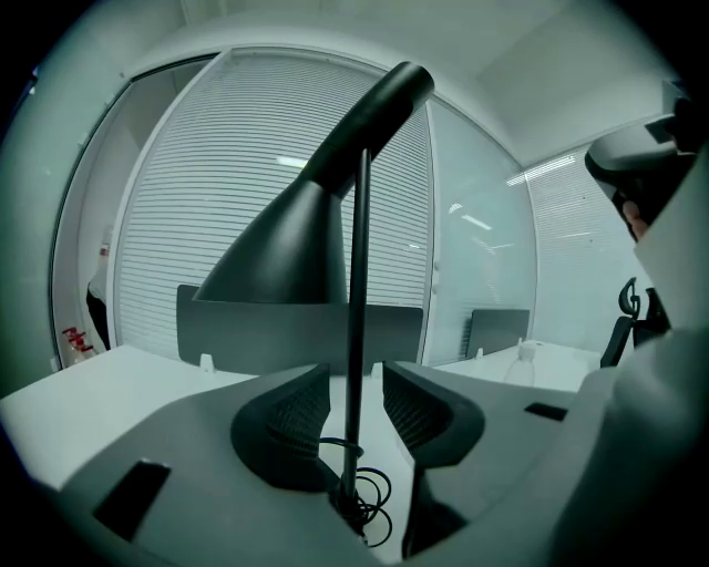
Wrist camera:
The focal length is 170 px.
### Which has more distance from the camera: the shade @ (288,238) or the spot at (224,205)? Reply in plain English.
Looking at the spot at (224,205) and the shade @ (288,238), the one further back is the spot at (224,205).

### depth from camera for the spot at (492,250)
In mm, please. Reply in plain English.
From the viewpoint of this photo, the spot at (492,250) is 765 millimetres away.

